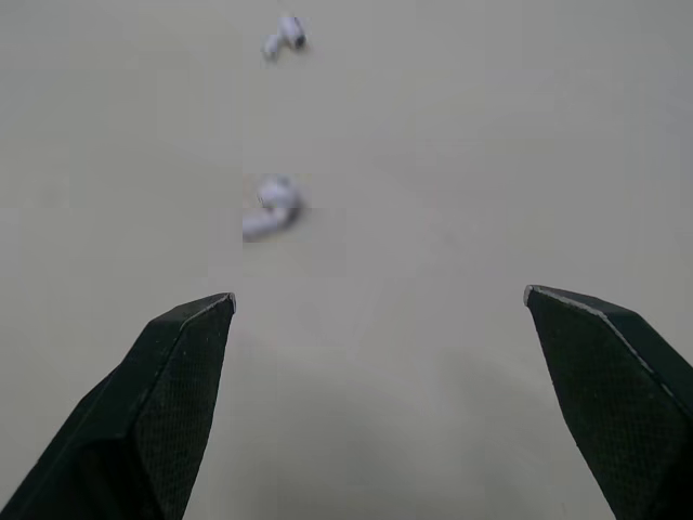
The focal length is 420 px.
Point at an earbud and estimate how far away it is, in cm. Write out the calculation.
Pixel: (289, 35)
Edges: (265, 42), (302, 29)
Apparent size = √((302 − 265)² + (42 − 29)²) = 39 px
Actual size ≈ 2.3 cm
Depth = focal length × actual size ÷ apparent size = 420 × 2.3 ÷ 39 = 24.8 cm
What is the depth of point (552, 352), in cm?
9.2
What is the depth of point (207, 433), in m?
0.081
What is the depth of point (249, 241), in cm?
16.9
